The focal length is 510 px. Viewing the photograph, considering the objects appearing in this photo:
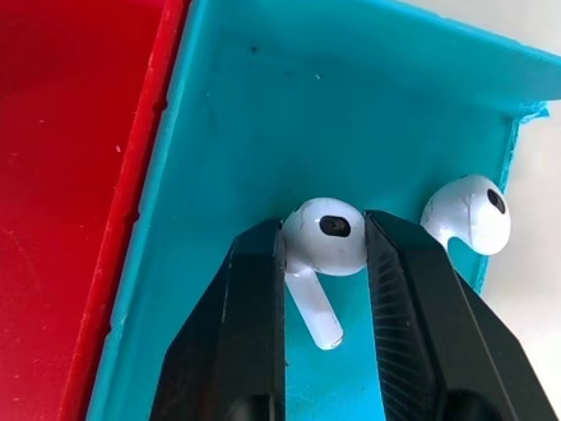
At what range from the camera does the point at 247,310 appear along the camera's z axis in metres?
0.069

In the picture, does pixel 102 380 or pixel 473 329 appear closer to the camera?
pixel 473 329

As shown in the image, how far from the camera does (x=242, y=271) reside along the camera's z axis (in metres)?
0.075

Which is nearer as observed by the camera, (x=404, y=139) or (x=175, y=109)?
(x=175, y=109)

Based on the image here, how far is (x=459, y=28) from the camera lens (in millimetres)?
83

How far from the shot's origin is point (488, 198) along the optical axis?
4.47 inches

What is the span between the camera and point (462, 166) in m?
0.129

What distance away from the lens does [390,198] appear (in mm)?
125

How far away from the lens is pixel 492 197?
0.374ft

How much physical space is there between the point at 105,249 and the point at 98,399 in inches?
1.13

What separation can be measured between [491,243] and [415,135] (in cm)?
3.2

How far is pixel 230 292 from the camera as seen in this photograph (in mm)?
72

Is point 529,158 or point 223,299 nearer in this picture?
point 223,299

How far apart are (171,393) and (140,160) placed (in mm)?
41

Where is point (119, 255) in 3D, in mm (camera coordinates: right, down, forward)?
(-28, 8, 88)

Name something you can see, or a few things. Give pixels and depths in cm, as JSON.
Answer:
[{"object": "blue tray", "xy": [279, 64], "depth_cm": 11.6}]

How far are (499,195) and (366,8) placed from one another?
0.058 meters

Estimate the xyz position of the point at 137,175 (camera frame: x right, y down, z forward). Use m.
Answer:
(-0.024, -0.006, 0.087)
